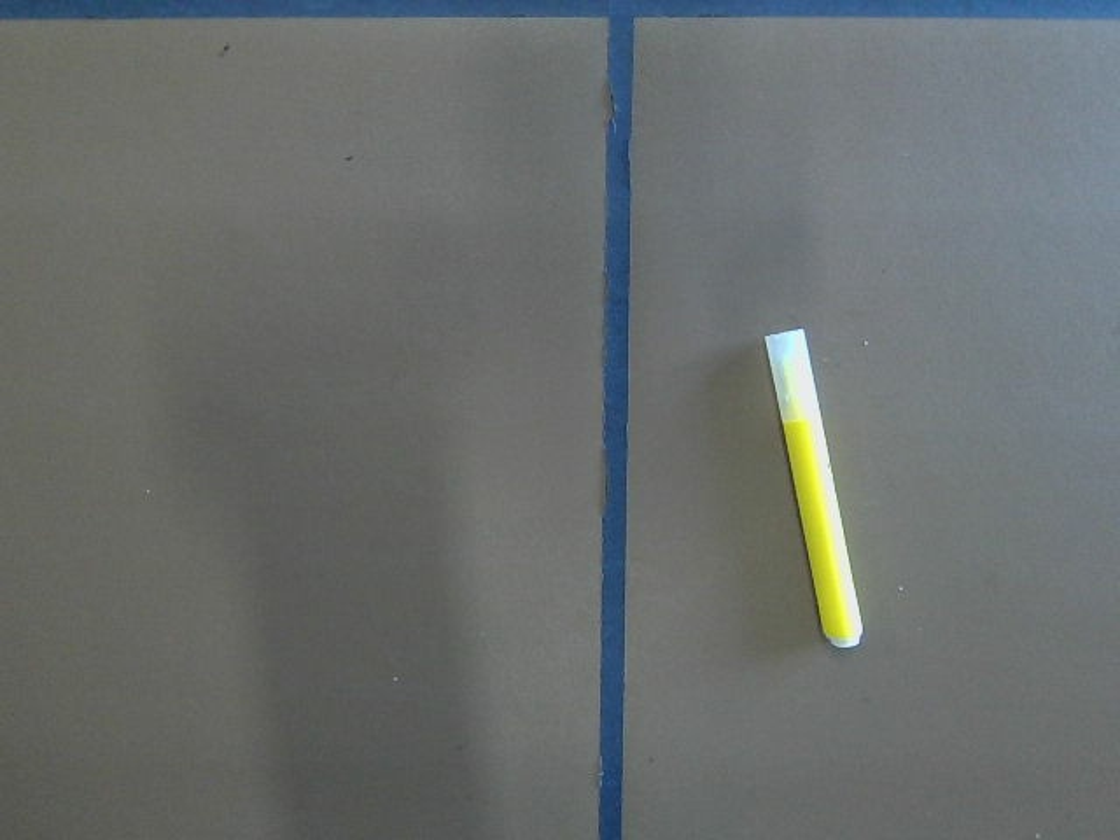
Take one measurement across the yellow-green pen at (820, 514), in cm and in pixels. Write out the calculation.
True size ≈ 13.2 cm
Endpoints: (784, 333), (846, 646)
Size in the image = sqrt((846 - 784)^2 + (646 - 333)^2) = 319 px
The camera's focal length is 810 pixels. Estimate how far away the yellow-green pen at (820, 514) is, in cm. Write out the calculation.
Distance = focal length * true size / size in the image = 810 * 13.2 / 319 = 33.5 cm
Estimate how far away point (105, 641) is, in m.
0.35
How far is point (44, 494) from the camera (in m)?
0.34
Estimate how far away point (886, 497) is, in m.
0.34
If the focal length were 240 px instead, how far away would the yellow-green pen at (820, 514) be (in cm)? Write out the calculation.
Distance = focal length * true size / size in the image = 240 * 13.2 / 319 = 9.9 cm
